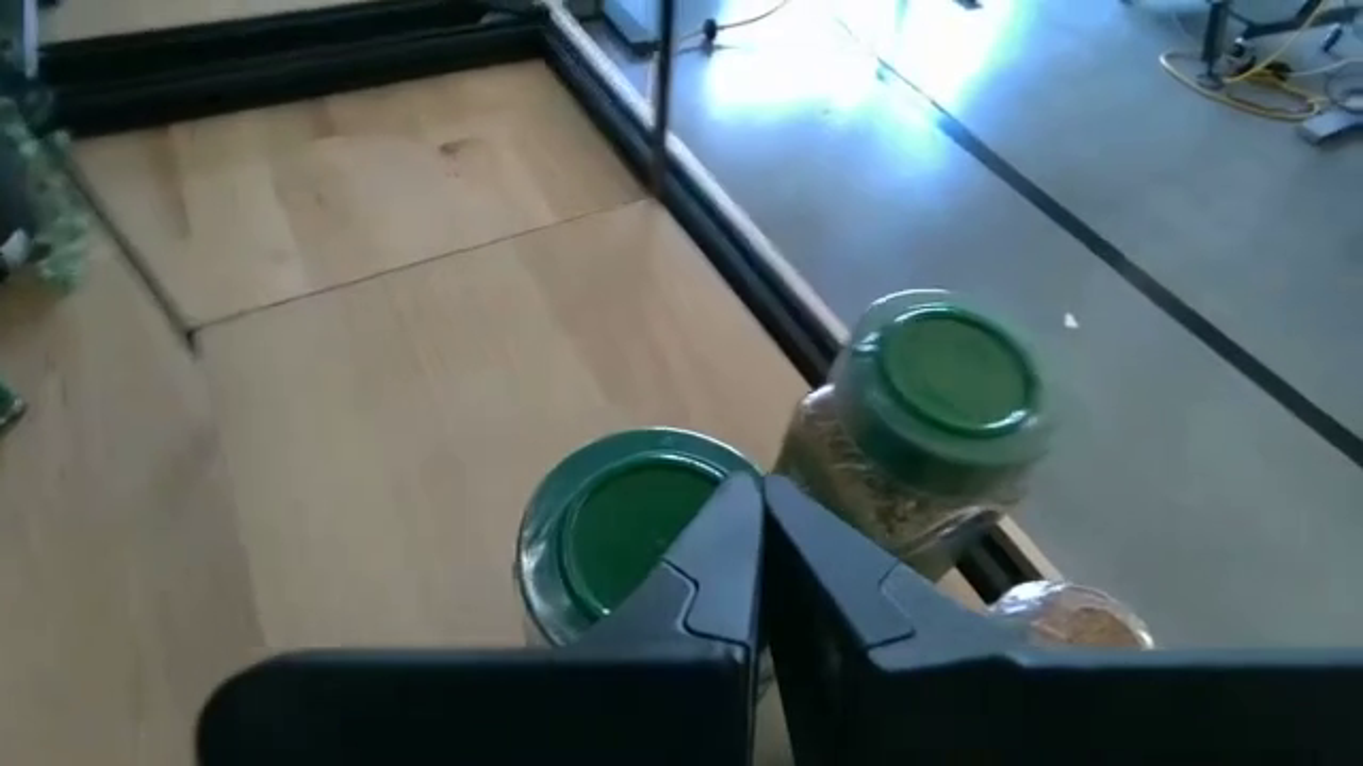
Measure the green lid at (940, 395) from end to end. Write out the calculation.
Real size ≈ 3.8 cm
Edge pixels: (895, 315), (992, 488)
Size in pixels = √((992 - 895)² + (488 - 315)²) = 198 px
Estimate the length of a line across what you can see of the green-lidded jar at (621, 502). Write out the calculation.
Real size ≈ 4.0 cm
Edge pixels: (523, 596), (693, 435)
Size in pixels = √((693 - 523)² + (596 - 435)²) = 234 px
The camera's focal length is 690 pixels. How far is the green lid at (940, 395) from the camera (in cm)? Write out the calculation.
Distance = focal length × real size / size in pixels = 690 × 3.8 / 198 = 13.2 cm
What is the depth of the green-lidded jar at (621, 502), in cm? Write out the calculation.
Distance = focal length × real size / size in pixels = 690 × 4.0 / 234 = 11.8 cm
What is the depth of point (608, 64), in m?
0.453
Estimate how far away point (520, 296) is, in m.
0.280
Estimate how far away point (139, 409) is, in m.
0.283
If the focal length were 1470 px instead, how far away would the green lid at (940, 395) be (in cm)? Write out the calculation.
Distance = focal length × real size / size in pixels = 1470 × 3.8 / 198 = 28.2 cm
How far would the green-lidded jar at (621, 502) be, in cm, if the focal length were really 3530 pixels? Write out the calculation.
Distance = focal length × real size / size in pixels = 3530 × 4.0 / 234 = 60.3 cm
